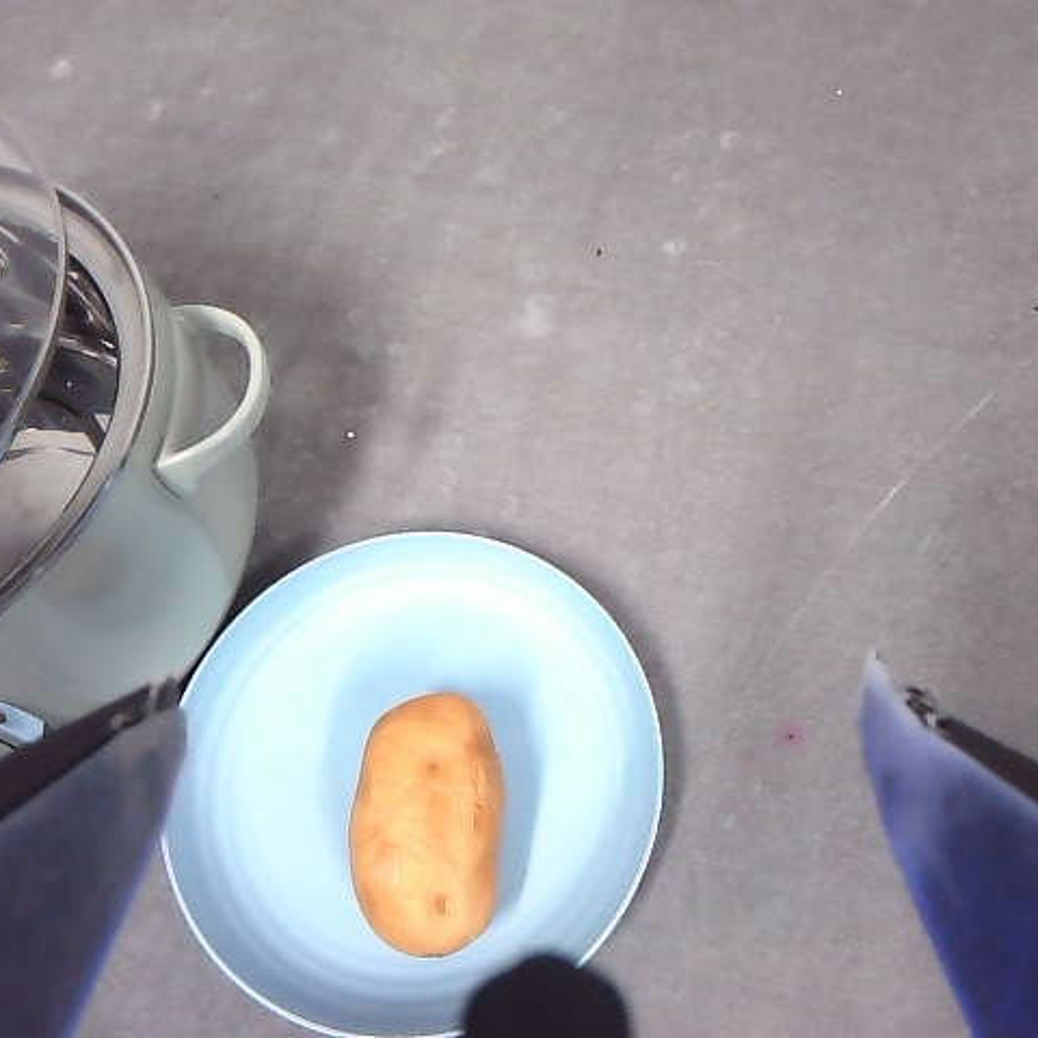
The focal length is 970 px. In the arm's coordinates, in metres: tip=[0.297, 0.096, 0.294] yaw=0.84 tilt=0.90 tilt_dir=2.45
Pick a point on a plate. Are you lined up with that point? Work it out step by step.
Plate: at (286, 779)
Going straight down, the gripper lands at: (554, 951)
Offset right in the image ≈ -0.113 m
Offset up in the image ≈ 0.066 m
Image right, in the arm's axes = (cos(yaw), sin(yaw)) = (cos(0.84), sin(0.84)) = (0.667, 0.745)
Image up, in the arm's axes = (-sin(yaw), cos(yaw)) = (-0.745, 0.667)
Move = offset right × image right + offset up × image up = -0.113 × (0.667, 0.745) + 0.066 × (-0.745, 0.667) = (-0.125, -0.040) m
Goal = tip + move = (0.297, 0.096) + (-0.125, -0.040) = (0.172, 0.056) m
Distance to move = √((-0.125)² + (-0.040)²) = 0.131 m
Lined up (within 0.02 m)? 0.131 ≥ 0.02, so no
